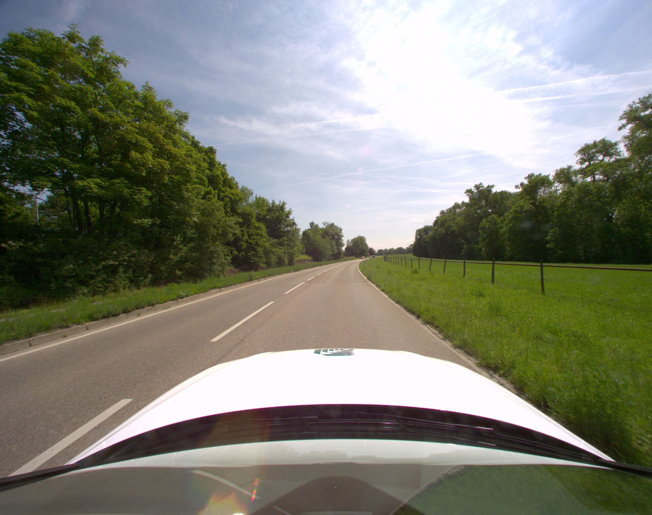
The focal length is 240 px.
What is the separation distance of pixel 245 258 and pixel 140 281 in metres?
13.2

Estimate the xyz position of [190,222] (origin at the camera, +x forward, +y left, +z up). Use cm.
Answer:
(1563, 898, 209)

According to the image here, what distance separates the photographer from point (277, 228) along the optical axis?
146 ft

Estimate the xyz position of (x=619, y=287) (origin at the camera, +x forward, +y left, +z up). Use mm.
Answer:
(9691, -11474, -1242)

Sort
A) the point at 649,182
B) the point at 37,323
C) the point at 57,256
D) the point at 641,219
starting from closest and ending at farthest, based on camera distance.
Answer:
the point at 37,323 < the point at 57,256 < the point at 641,219 < the point at 649,182

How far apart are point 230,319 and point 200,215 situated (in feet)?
45.5

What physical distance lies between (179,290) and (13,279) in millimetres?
4797

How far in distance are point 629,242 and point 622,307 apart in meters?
65.8

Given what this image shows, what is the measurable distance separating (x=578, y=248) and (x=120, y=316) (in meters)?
80.8

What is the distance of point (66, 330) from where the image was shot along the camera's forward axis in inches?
204

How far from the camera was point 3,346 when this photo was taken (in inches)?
167

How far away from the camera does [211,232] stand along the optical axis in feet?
55.8

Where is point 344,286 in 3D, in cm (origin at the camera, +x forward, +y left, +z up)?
(1253, -71, -151)

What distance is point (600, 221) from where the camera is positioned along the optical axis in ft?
175

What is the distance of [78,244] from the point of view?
9.51m

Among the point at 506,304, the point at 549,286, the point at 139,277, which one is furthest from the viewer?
the point at 139,277

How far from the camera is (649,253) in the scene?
47.4m

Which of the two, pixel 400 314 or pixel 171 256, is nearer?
pixel 400 314

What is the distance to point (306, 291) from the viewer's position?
416 inches

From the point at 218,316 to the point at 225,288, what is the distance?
624cm

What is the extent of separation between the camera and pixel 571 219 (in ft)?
193

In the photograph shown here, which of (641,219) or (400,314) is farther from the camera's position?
(641,219)

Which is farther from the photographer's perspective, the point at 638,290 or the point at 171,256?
the point at 171,256
